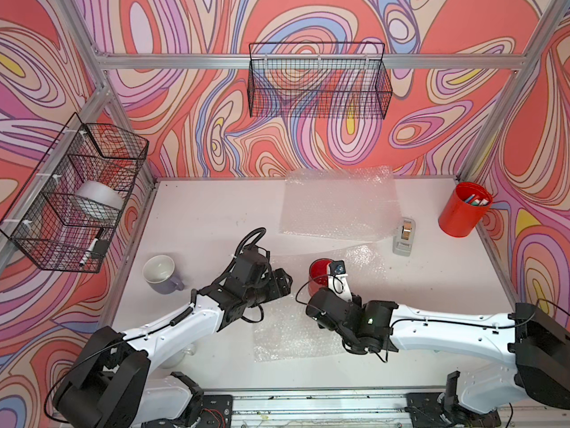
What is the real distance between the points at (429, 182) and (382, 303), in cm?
79.0
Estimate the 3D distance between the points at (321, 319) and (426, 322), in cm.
18.6
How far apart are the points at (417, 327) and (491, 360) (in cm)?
10.5
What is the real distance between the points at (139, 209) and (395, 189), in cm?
93.5
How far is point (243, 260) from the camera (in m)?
0.67
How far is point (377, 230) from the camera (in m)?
1.07
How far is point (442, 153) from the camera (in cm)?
119.6
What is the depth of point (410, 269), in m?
0.99
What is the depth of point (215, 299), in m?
0.61
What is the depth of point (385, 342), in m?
0.55
